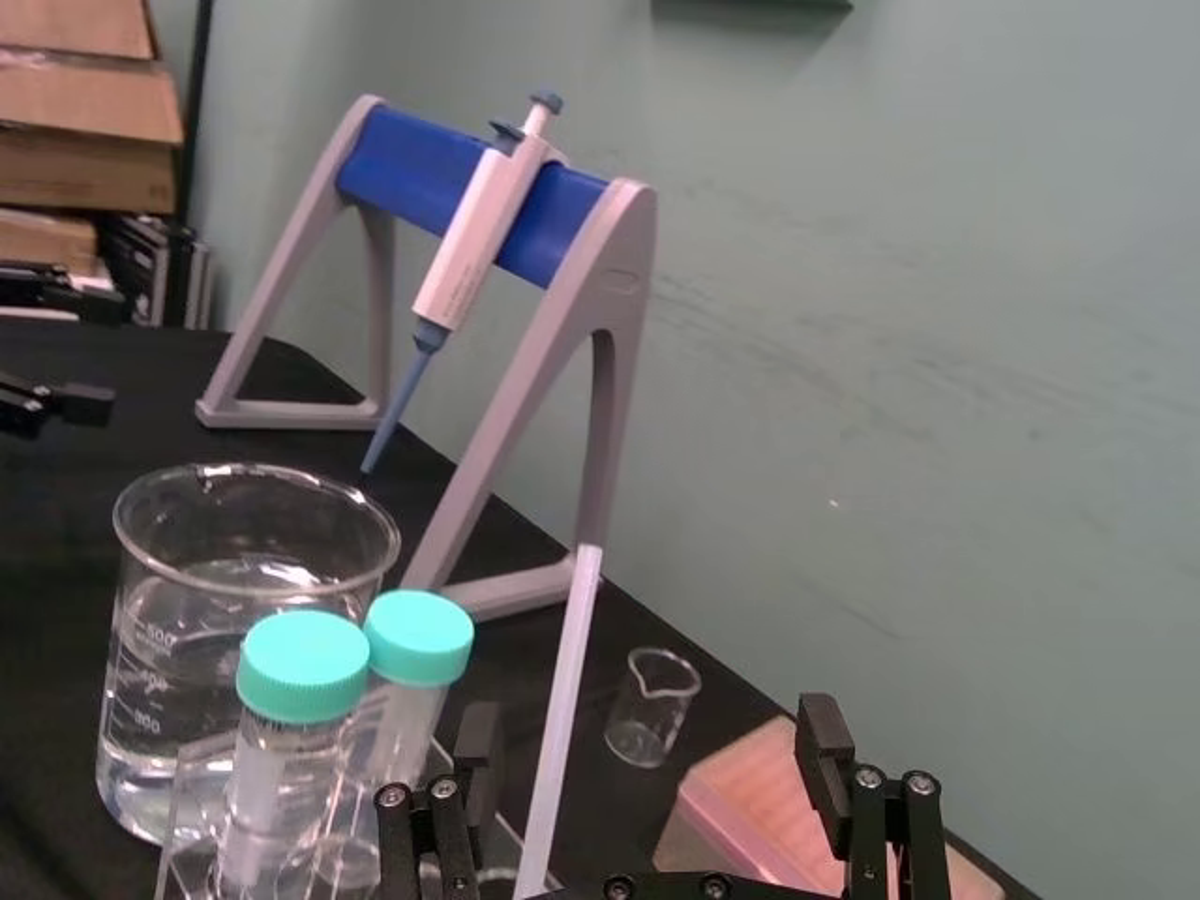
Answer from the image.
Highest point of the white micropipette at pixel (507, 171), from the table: 27.6 centimeters
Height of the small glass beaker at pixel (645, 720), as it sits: 5.1 centimeters
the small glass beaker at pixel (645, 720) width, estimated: 3.5 centimeters
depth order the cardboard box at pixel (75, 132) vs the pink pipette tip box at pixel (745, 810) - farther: the cardboard box
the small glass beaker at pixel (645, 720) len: 6.0 centimeters
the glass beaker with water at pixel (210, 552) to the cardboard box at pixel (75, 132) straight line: 167.3 centimeters
